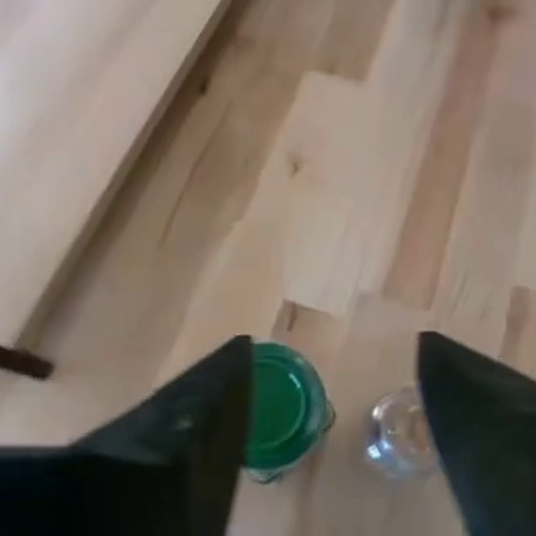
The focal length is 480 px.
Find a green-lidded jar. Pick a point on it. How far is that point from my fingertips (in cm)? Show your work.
Where the fingertips would meet: at (331, 356), depth: about 11.0 cm
Green-lidded jar: at (291, 408), depth: about 17.0 cm
Ahead = object depth - fingertip depth = 17.0 - 11.0 = 6.0 cm
Right of the fingertips: about -0.8 cm
Down from the fingertips: about 2.9 cm
Distance = sqrt(ahead^2 + right^2 + down^2) = sqrt(6.0^2 + (-0.8)^2 + 2.9^2) = 6.7 cm
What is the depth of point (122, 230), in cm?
32.0
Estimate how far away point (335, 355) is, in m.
0.285
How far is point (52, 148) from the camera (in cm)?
29.2
